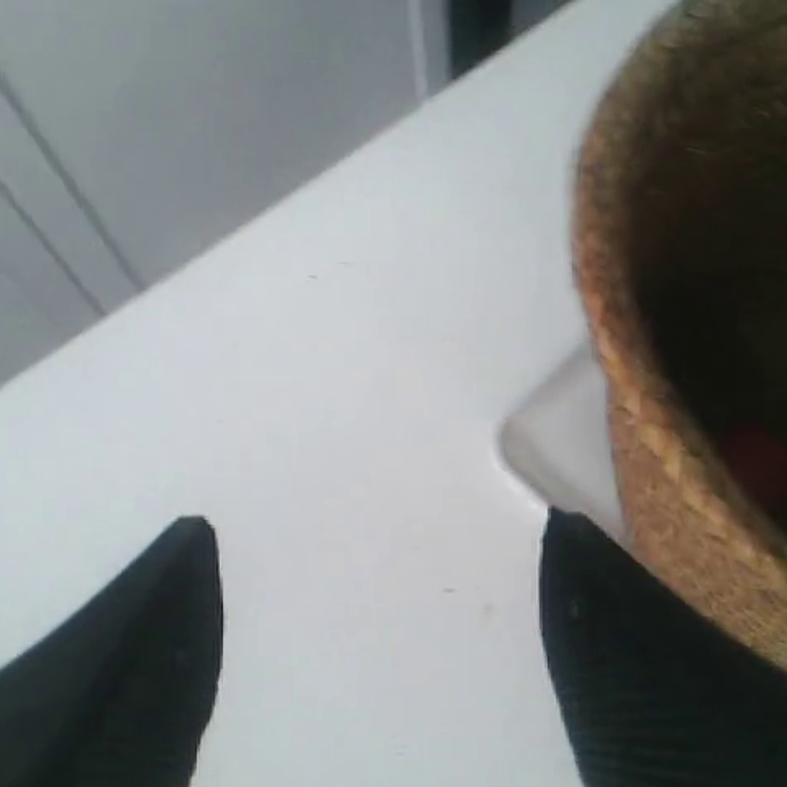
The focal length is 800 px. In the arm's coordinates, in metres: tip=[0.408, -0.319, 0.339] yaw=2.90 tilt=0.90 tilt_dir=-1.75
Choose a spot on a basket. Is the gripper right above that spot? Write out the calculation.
Basket: at (736, 195)
Going straight down, the gripper lands at: (418, 768)
Gap right in the picture ≈ 0.154 m
Gap up in the picture ≈ 0.222 m
Picture right, in the arm's axes = (cos(yaw), sin(yaw)) = (cos(2.90), sin(2.90)) = (-0.971, 0.239)
Picture up, in the arm's axes = (-sin(yaw), cos(yaw)) = (-0.239, -0.971)
Move = gap right × picture right + gap up × picture up = 0.154 × (-0.971, 0.239) + 0.222 × (-0.239, -0.971) = (-0.203, -0.179) m
Goal = tip + move = (0.408, -0.319) + (-0.203, -0.179) = (0.205, -0.498) m
Distance to move = √((-0.203)² + (-0.179)²) = 0.271 m
Lined up (within 0.02 m)? 0.271 ≥ 0.02, so no
